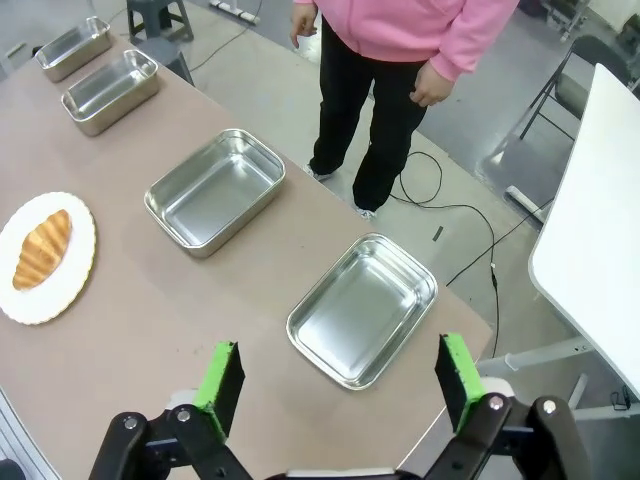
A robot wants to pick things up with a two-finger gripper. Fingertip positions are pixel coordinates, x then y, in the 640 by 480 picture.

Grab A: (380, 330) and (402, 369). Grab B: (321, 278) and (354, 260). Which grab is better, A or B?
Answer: A

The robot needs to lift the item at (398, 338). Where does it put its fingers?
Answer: [[396, 321], [415, 338]]

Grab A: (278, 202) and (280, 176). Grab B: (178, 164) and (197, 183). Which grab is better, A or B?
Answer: B

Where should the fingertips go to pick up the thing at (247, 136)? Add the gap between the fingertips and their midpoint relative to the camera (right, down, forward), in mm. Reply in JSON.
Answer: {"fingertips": [[231, 211], [253, 237]], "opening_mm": 52, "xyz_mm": [-109, -32, 495]}

